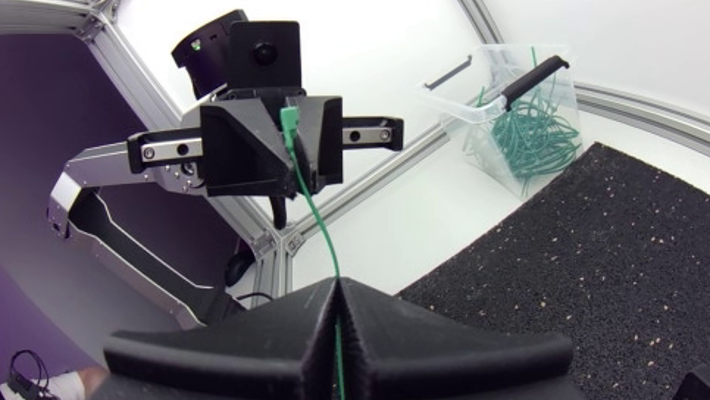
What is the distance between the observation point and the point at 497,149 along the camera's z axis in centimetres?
40.9

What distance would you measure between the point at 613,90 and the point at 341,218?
0.644 m

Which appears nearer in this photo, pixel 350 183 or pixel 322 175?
pixel 322 175

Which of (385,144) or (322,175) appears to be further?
(385,144)

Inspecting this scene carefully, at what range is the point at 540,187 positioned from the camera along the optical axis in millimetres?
443

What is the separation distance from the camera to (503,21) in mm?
632

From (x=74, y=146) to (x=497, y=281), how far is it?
2039 mm

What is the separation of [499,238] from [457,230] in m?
0.094

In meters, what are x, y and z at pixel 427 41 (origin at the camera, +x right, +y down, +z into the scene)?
(0.169, -0.363, 0.698)

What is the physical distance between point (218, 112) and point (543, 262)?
1.199 feet

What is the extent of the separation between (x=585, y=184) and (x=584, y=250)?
0.116 meters

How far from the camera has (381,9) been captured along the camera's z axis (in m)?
0.655

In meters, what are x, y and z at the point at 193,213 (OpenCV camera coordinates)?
(-1.006, 0.089, 1.914)

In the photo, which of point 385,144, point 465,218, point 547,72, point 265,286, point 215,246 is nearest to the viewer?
point 385,144

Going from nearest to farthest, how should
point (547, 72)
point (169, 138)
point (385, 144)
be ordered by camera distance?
1. point (169, 138)
2. point (385, 144)
3. point (547, 72)

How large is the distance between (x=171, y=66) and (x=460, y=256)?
0.694 meters

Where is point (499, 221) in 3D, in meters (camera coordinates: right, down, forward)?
(0.213, 0.032, 0.462)

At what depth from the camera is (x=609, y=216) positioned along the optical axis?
1.044ft

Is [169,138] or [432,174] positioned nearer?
[169,138]

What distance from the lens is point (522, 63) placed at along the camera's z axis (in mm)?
474

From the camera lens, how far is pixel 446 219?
0.548 meters

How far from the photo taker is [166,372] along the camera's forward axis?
1.37 inches

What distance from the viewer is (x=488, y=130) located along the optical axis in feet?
1.288
